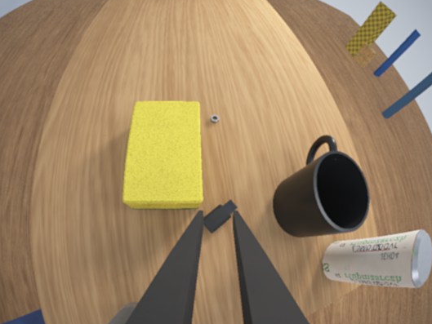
the can @ (381, 260)–the USB stick @ (219, 216) distance (cm) ... 16.9
pixel (81, 111)–the nut @ (214, 121) distance (cm) ... 18.8
the mug @ (333, 193)–the sponge @ (163, 157) distance (cm) ... 20.1
